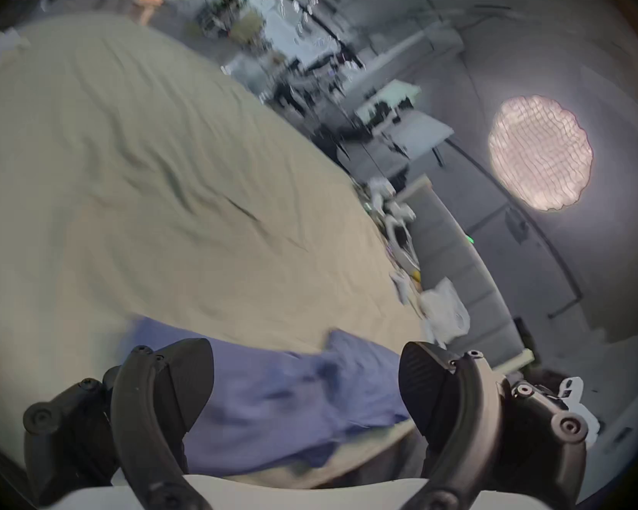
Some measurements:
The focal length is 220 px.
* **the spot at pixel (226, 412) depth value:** 15.1 centimeters
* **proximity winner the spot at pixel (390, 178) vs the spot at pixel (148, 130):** the spot at pixel (148, 130)
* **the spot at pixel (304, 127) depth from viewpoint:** 332.5 centimeters
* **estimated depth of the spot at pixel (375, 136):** 241.6 centimeters
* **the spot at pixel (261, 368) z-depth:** 20.8 centimeters
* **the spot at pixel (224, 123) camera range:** 41.7 centimeters
